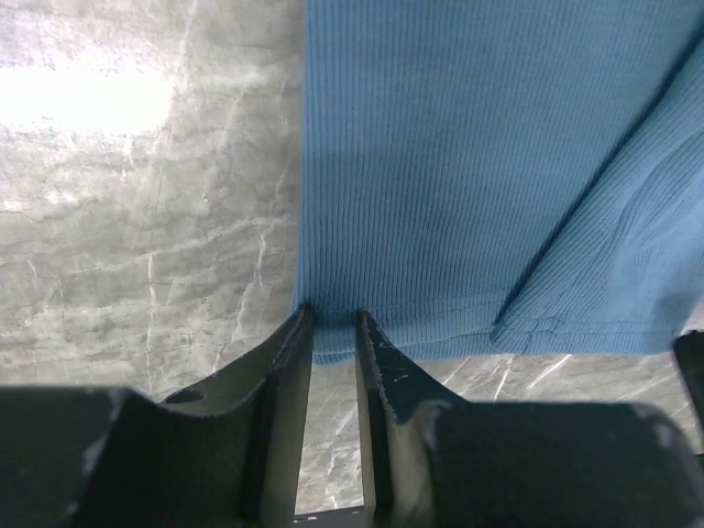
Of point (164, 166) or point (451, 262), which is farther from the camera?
point (451, 262)

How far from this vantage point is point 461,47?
10.8cm

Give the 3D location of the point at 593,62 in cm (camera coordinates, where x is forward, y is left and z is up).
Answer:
(11.5, -6.6, 5.5)

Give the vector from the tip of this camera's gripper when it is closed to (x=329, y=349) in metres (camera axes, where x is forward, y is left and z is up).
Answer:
(0.009, 0.002, -0.013)

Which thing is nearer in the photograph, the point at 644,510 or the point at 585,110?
the point at 644,510

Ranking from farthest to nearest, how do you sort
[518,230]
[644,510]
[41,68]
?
[518,230] > [41,68] > [644,510]

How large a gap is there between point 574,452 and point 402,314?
0.400 feet

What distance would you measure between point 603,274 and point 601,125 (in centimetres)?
5.5

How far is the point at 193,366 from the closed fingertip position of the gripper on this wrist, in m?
0.057

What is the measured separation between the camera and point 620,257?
152mm

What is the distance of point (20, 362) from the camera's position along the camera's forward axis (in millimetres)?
143

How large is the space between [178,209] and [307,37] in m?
0.057

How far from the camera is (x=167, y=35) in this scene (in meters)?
0.095

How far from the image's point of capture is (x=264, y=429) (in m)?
0.064

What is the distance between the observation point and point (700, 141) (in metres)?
0.131

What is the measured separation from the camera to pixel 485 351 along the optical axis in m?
0.172

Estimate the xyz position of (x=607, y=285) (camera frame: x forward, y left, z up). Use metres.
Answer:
(0.158, -0.095, -0.007)

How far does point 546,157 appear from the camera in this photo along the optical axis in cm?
13.0

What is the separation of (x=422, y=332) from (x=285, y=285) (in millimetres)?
53

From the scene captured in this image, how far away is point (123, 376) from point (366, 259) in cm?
9.9

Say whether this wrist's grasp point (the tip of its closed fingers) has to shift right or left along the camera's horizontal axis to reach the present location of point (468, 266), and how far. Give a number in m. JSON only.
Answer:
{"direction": "right", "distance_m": 0.046}

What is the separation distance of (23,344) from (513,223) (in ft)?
0.541

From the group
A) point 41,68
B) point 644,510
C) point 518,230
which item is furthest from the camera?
point 518,230

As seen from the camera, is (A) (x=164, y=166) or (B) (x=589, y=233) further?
(B) (x=589, y=233)

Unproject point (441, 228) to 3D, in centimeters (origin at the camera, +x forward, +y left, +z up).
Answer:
(13.8, -2.9, 1.2)

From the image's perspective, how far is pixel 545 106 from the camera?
0.121m

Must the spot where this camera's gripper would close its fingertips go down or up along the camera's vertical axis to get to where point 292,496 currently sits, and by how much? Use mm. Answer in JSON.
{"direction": "down", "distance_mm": 33}
